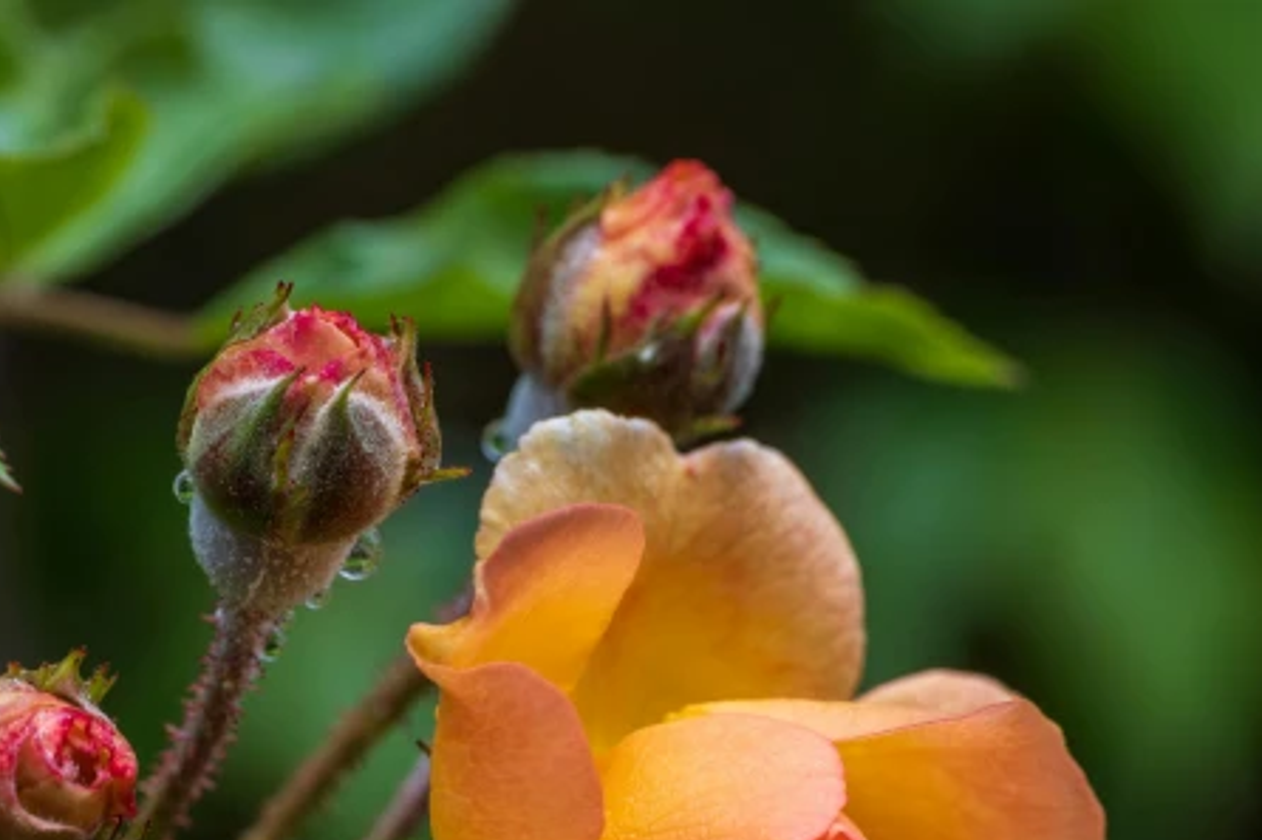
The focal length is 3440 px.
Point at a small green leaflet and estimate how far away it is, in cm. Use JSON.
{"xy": [544, 188], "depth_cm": 28.7}
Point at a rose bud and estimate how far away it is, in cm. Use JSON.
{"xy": [301, 451], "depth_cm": 20.4}
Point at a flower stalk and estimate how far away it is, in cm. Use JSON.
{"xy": [171, 790], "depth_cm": 21.1}
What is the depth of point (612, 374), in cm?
22.9
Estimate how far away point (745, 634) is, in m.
0.22
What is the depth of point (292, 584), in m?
0.21
